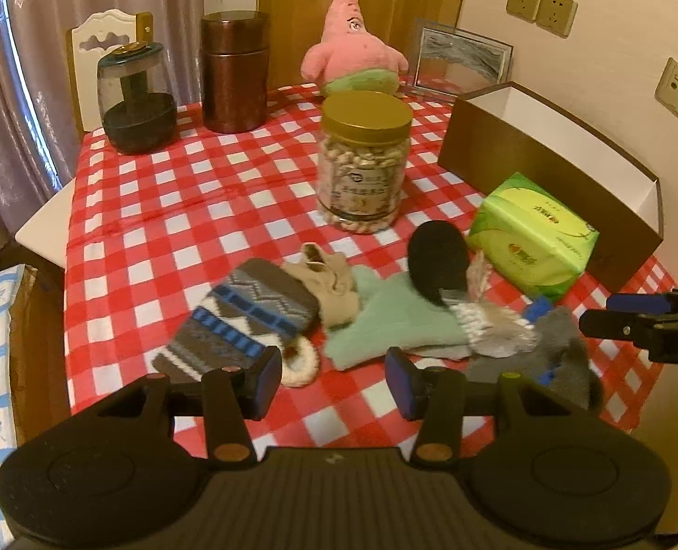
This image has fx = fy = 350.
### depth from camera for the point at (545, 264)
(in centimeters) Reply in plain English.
The point at (545, 264) is at a depth of 31.5 centimeters.

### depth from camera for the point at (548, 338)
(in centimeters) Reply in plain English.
The point at (548, 338) is at a depth of 28.6 centimeters.

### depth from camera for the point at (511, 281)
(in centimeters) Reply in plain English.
The point at (511, 281) is at a depth of 36.8 centimeters.

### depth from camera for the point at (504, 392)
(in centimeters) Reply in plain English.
The point at (504, 392) is at a depth of 8.2 centimeters.

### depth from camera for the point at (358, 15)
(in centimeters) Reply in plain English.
The point at (358, 15) is at a depth of 53.2 centimeters.

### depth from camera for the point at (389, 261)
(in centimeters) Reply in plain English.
The point at (389, 261) is at a depth of 37.9 centimeters.

